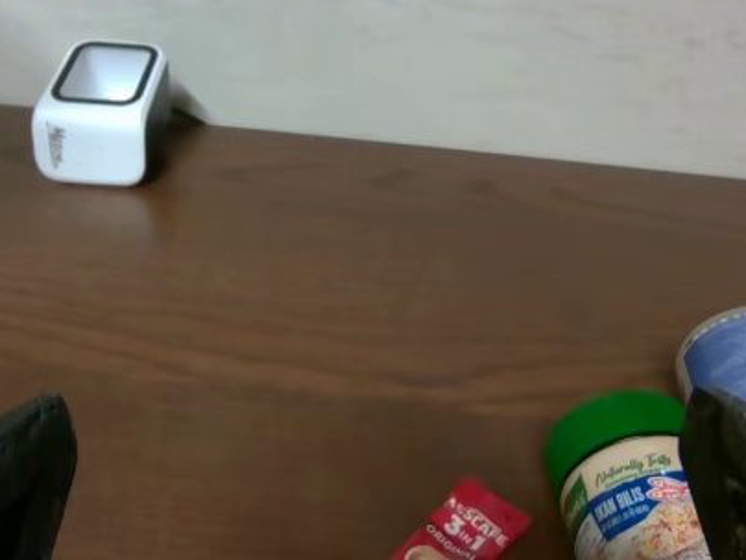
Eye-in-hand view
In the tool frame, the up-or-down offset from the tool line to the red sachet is 15.2 centimeters down.
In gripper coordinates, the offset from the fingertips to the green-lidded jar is 9.3 centimeters right, 10.5 centimeters down and 9.9 centimeters forward.
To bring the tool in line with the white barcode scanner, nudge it left.
